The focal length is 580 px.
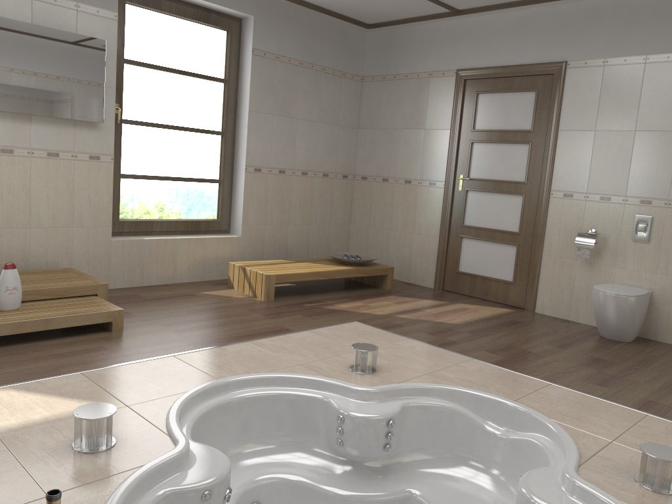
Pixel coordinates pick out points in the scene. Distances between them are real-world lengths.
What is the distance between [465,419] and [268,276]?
2.19 m

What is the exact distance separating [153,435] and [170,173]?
3.27m

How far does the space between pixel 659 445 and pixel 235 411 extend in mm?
1841

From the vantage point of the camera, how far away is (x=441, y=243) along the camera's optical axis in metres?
5.73

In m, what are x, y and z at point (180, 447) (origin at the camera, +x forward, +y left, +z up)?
(2.15, 0.58, -0.72)

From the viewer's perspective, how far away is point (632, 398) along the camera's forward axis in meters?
3.12

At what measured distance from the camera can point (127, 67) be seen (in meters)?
4.71

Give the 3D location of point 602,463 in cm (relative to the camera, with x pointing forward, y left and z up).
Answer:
(234, -107, -85)

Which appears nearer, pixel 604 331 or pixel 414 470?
pixel 414 470

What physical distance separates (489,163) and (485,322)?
161cm

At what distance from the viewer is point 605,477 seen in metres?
2.23

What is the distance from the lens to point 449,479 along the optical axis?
2.89 meters

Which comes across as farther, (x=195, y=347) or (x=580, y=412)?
(x=195, y=347)

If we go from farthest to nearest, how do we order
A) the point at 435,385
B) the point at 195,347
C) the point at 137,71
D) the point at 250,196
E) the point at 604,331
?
the point at 250,196 > the point at 137,71 > the point at 604,331 > the point at 195,347 > the point at 435,385

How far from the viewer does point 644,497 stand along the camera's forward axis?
210 centimetres

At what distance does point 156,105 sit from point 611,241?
12.8 feet

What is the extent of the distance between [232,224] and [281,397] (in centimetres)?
295

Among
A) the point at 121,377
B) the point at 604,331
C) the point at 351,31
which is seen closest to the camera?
the point at 121,377

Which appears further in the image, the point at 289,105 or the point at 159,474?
the point at 289,105

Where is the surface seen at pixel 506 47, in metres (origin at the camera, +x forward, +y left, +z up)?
(5.19, -1.52, 1.82)

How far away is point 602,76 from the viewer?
4623 millimetres

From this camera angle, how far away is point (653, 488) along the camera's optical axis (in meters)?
2.16

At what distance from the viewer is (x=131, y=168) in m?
4.86
